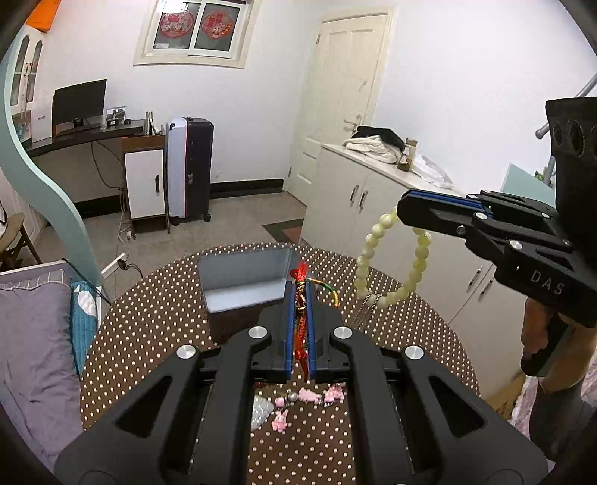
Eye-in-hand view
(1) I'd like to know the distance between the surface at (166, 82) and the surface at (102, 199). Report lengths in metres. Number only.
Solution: 1.145
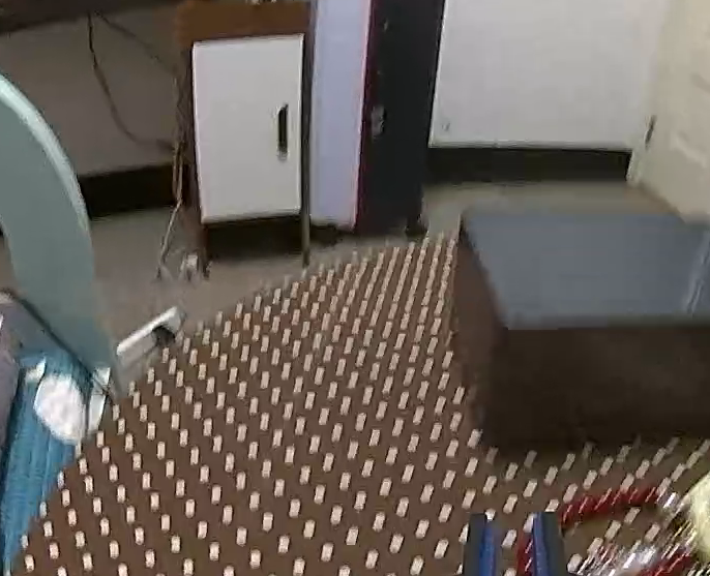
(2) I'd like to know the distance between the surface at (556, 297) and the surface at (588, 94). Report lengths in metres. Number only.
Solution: 2.236
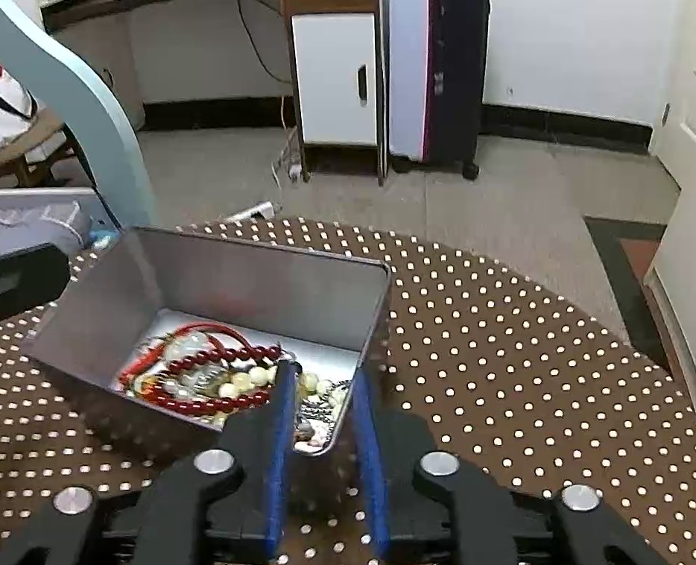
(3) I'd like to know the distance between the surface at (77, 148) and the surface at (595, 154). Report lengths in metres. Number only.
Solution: 2.176
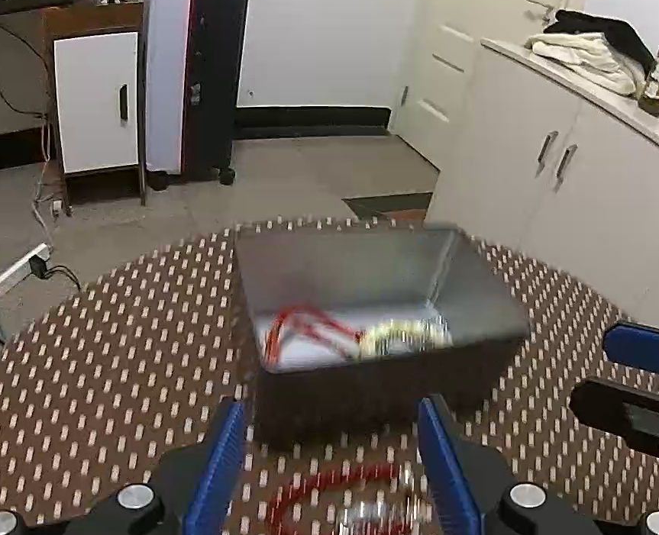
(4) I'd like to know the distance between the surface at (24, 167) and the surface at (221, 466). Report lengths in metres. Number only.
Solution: 2.084
